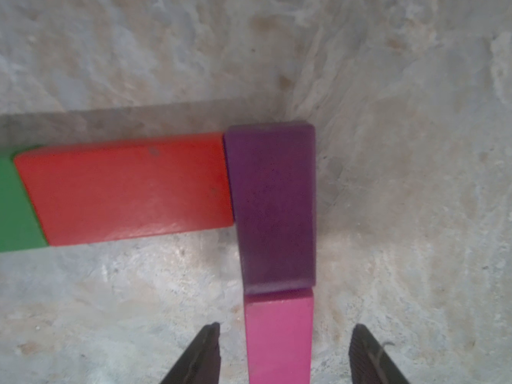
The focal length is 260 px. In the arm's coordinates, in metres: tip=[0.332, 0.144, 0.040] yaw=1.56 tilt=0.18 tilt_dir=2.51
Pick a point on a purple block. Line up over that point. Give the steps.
Purple block: pixel (271, 204)
Where the gripper would land: (283, 309)
Gap right in the picture ≈ -0.004 m
Gap up in the picture ≈ 0.044 m
Picture right, in the arm's axes = (cos(yaw), sin(yaw)) = (cos(1.56), sin(1.56)) = (0.011, 1.000)
Picture up, in the arm's axes = (-sin(yaw), cos(yaw)) = (-1.000, 0.011)
Move = gap right × picture right + gap up × picture up = -0.004 × (0.011, 1.000) + 0.044 × (-1.000, 0.011) = (-0.044, -0.004) m
Target = tip + move = (0.332, 0.144) + (-0.044, -0.004) = (0.288, 0.140) m
Length of the move = √((-0.044)² + (-0.004)²) = 0.044 m
Lined up already (within 0.02 m)? 0.044 ≥ 0.02, so no
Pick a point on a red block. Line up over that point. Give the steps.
Red block: pixel (126, 191)
Where the gripper would land: (283, 309)
Gap right in the picture ≈ -0.051 m
Gap up in the picture ≈ 0.049 m
Picture right, in the arm's axes = (cos(yaw), sin(yaw)) = (cos(1.56), sin(1.56)) = (0.011, 1.000)
Picture up, in the arm's axes = (-sin(yaw), cos(yaw)) = (-1.000, 0.011)
Move = gap right × picture right + gap up × picture up = -0.051 × (0.011, 1.000) + 0.049 × (-1.000, 0.011) = (-0.050, -0.050) m
Target = tip + move = (0.332, 0.144) + (-0.050, -0.050) = (0.282, 0.094) m
Length of the move = √((-0.050)² + (-0.050)²) = 0.071 m
Lined up already (within 0.02 m)? 0.071 ≥ 0.02, so no
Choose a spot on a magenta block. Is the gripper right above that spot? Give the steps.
Magenta block: pixel (279, 342)
Where the gripper would land: (283, 309)
Gap right in the picture ≈ -0.001 m
Gap up in the picture ≈ -0.017 m
Picture right, in the arm's axes = (cos(yaw), sin(yaw)) = (cos(1.56), sin(1.56)) = (0.011, 1.000)
Picture up, in the arm's axes = (-sin(yaw), cos(yaw)) = (-1.000, 0.011)
Move = gap right × picture right + gap up × picture up = -0.001 × (0.011, 1.000) + (-0.017) × (-1.000, 0.011) = (0.017, -0.001) m
Target = tip + move = (0.332, 0.144) + (0.017, -0.001) = (0.349, 0.143) m
Length of the move = √(0.017² + (-0.001)²) = 0.017 m
Lined up (within 0.02 m)? 0.017 < 0.02, so yes
